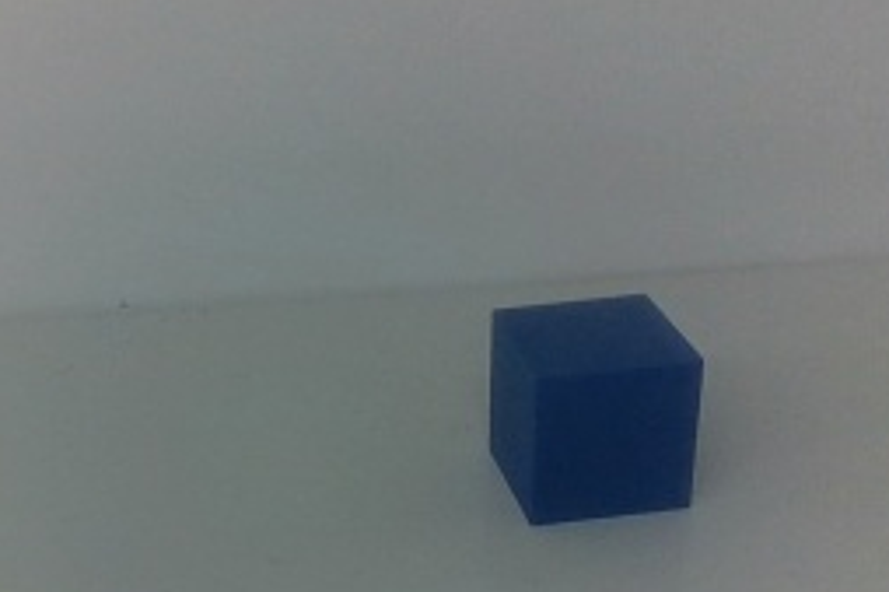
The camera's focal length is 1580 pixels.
the blue cube at (600,373) span across = 0.063 m
measured depth of the blue cube at (600,373) = 0.450 m
